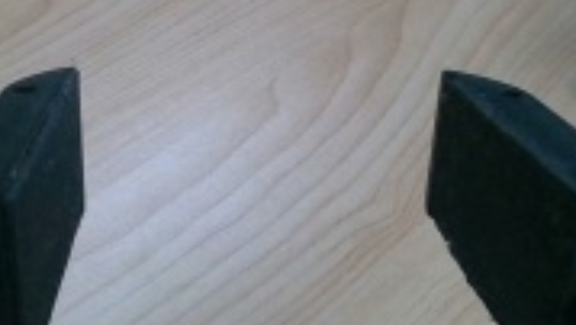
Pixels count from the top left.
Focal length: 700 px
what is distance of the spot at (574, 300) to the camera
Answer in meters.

It's about 0.078 meters away.

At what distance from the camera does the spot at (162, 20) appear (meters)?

The depth is 0.307 meters.

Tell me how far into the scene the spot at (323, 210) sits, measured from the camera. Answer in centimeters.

Looks like 27.3 centimeters.

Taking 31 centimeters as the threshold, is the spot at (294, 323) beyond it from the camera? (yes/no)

no

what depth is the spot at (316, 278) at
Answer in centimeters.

25.7 centimeters.

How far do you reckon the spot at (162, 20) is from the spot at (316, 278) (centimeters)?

They're about 13.3 centimeters apart.

